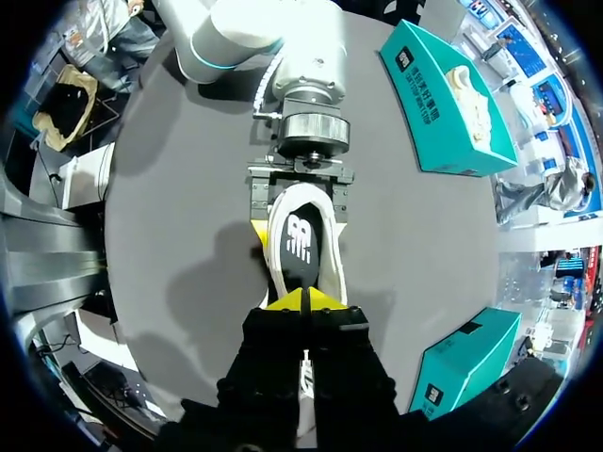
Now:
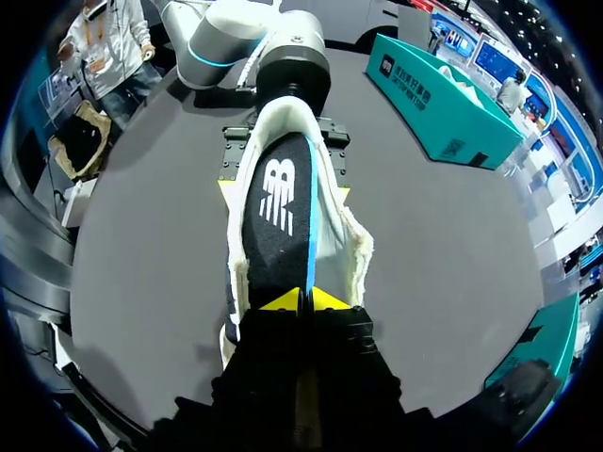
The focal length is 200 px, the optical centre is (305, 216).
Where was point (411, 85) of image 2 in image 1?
[423, 94]
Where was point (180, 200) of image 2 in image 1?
[207, 212]
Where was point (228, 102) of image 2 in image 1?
[234, 88]
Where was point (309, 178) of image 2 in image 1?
[322, 247]
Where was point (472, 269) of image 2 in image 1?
[429, 271]
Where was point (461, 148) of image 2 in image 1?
[453, 167]
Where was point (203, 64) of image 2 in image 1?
[208, 67]
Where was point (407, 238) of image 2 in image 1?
[383, 246]
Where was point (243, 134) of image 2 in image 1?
[266, 175]
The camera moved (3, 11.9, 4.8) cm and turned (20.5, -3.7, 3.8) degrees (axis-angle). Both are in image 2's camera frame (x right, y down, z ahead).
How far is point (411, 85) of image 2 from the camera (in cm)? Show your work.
Same point in image 1: (423, 94)
Lens distortion: too large to triangulate
Depth: about 29.6 cm
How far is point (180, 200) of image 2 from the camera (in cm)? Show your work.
Same point in image 1: (207, 212)
Lens distortion: too large to triangulate
Depth: about 21.2 cm
